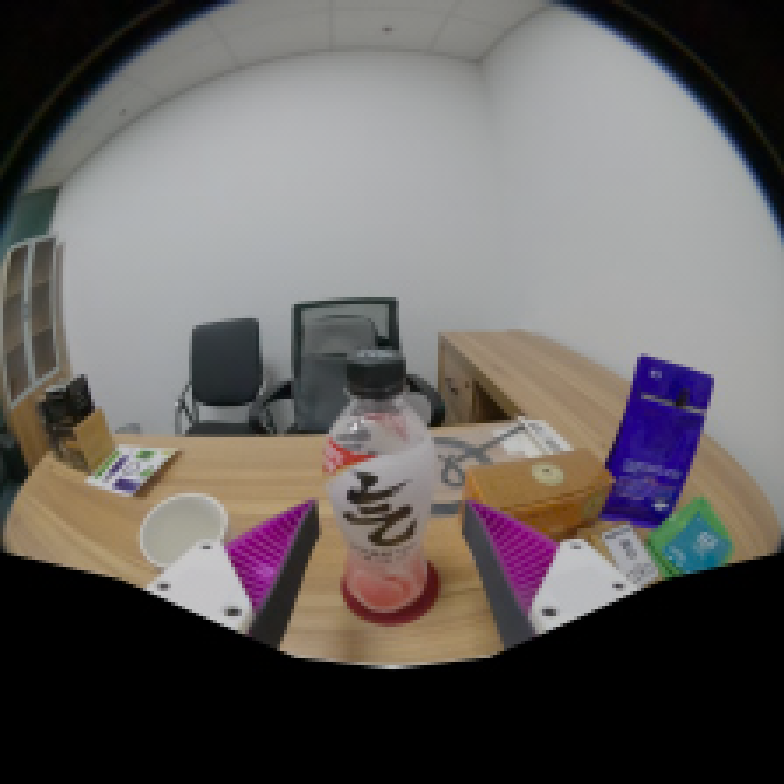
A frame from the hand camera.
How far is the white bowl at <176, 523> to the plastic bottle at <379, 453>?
About 22.5 centimetres.
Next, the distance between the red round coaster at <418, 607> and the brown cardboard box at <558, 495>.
About 15.6 centimetres.
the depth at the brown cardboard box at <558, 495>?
About 23.3 centimetres.
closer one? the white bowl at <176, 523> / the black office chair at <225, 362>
The white bowl.
